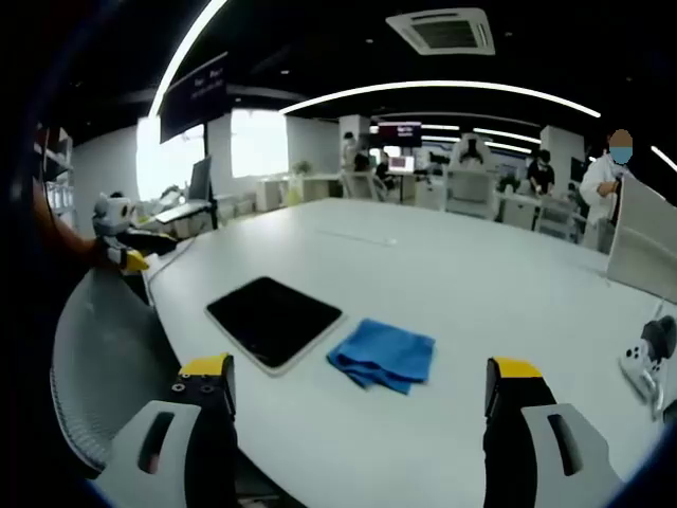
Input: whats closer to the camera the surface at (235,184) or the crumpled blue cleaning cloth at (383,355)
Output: crumpled blue cleaning cloth at (383,355)
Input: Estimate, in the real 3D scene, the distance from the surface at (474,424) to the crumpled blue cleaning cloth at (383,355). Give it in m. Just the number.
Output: 0.15
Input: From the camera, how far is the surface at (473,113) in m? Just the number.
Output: 4.06
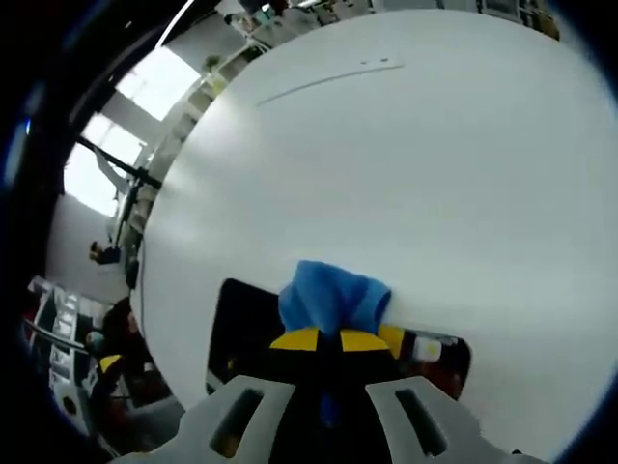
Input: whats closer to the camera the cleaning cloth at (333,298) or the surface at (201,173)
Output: cleaning cloth at (333,298)
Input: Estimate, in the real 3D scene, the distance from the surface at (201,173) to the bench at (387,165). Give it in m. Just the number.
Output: 0.36
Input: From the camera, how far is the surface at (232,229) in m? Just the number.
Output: 0.23
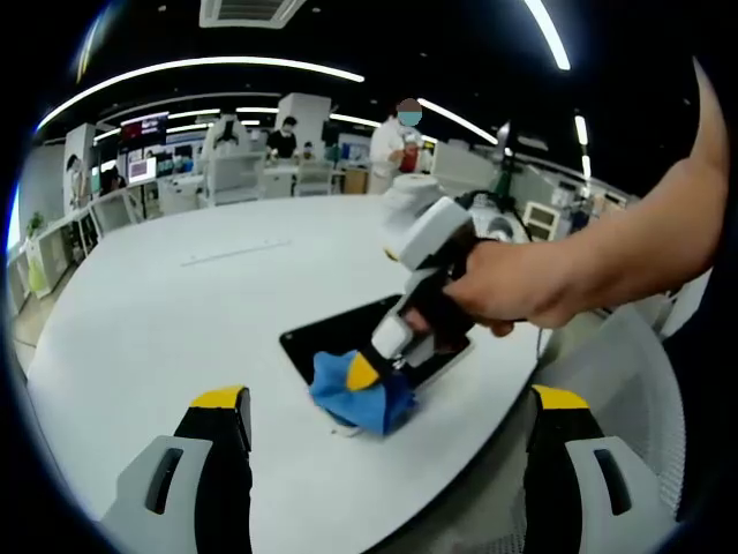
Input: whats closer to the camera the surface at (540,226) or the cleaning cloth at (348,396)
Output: cleaning cloth at (348,396)
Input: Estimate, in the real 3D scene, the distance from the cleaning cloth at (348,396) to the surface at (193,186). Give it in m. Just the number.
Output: 2.84
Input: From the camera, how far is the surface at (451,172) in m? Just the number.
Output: 1.18
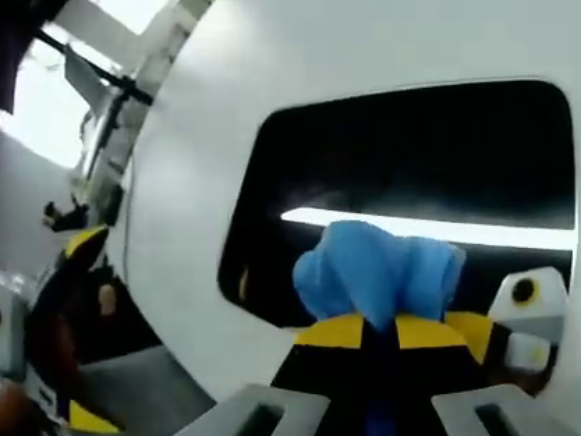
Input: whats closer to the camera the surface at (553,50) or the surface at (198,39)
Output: surface at (553,50)
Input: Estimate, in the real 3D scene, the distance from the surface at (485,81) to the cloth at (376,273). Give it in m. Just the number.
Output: 0.12
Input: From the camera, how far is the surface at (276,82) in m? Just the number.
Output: 0.27
